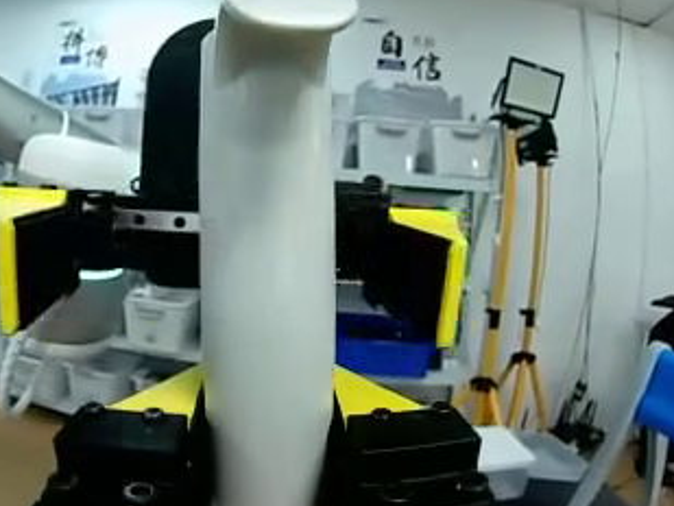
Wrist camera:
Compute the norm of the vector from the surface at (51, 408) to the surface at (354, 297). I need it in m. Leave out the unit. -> 1.706
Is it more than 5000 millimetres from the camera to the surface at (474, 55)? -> no
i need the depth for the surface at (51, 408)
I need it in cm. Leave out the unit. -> 192.4
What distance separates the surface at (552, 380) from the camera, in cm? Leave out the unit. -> 243.5
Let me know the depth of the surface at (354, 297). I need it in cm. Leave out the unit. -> 245.5
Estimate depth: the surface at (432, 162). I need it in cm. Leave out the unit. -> 192.1
